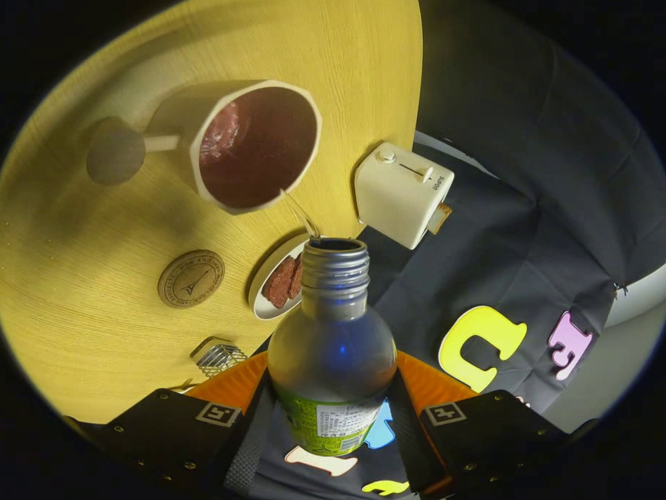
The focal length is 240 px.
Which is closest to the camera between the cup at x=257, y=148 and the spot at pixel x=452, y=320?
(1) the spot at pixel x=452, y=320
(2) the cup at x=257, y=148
2
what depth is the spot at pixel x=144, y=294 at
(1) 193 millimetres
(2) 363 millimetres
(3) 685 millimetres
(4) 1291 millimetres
1
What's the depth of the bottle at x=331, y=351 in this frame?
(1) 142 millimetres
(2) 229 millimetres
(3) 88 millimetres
3
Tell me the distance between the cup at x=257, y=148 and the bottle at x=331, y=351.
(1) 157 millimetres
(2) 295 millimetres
1
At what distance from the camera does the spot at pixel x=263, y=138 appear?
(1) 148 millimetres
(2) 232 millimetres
1
